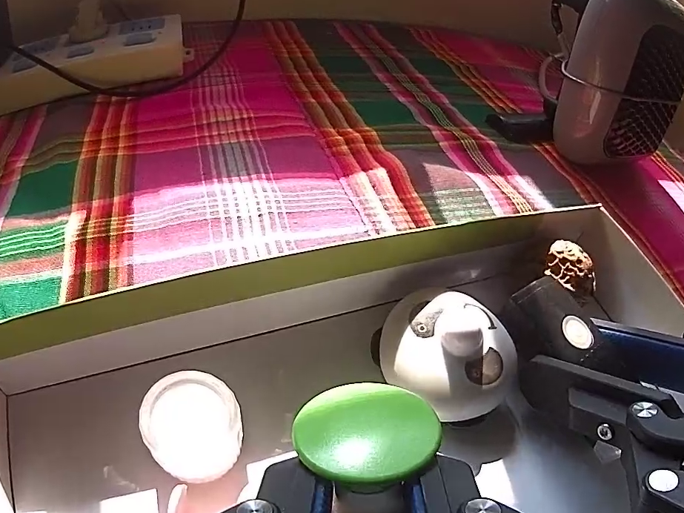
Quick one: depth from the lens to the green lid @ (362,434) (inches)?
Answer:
3.8 inches.
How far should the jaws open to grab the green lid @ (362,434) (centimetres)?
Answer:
3.2 centimetres.
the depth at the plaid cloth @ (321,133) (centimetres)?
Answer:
23.6 centimetres.
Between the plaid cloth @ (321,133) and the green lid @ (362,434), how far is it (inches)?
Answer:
7.4 inches.
